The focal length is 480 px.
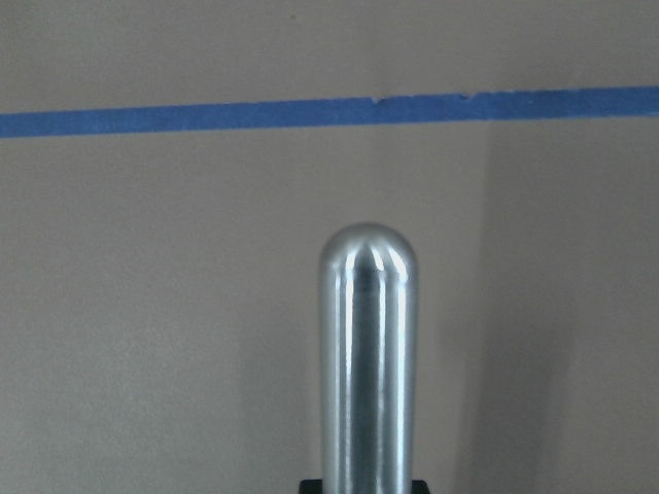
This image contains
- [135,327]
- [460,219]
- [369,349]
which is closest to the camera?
[369,349]

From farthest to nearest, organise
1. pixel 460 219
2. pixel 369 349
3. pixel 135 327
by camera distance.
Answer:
pixel 135 327 > pixel 460 219 > pixel 369 349

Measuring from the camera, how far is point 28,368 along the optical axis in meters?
0.225

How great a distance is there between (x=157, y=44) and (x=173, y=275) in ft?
0.300

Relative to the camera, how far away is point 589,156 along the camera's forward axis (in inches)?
6.57

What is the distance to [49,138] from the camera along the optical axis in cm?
19.8

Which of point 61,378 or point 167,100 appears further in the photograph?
point 61,378

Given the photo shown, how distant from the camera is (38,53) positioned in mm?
191

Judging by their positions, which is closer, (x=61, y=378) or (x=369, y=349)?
(x=369, y=349)

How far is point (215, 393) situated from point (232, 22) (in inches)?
6.00

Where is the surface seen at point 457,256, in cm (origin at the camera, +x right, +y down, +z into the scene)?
(4.8, 0.3, 18.1)

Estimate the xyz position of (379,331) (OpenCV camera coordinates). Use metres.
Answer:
(0.016, 0.027, 0.158)

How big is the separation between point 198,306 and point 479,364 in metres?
0.118

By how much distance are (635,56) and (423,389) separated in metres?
0.142

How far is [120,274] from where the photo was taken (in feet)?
0.677

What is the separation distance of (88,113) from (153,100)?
29mm

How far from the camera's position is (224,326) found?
0.668 feet

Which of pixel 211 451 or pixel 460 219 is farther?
pixel 211 451

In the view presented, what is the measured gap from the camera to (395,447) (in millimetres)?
154

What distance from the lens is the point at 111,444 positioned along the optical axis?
8.93 inches

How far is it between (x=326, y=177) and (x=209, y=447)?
0.134 metres

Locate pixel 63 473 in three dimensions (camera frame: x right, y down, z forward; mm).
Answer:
(-132, 111, 236)

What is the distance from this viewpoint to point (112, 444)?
227 millimetres
